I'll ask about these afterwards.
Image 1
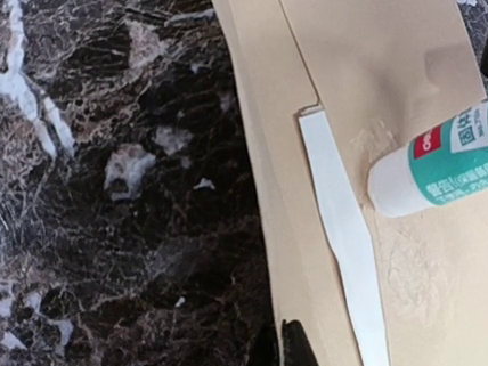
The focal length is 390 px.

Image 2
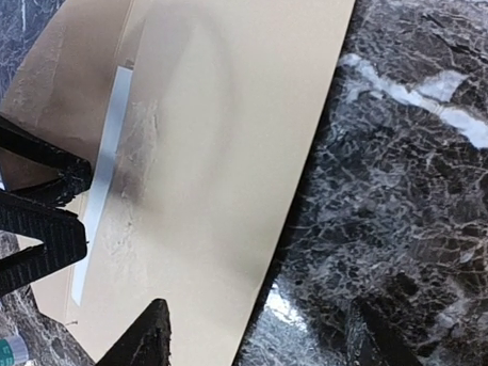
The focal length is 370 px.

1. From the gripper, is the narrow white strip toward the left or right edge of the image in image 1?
right
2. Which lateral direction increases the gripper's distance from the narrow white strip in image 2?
right
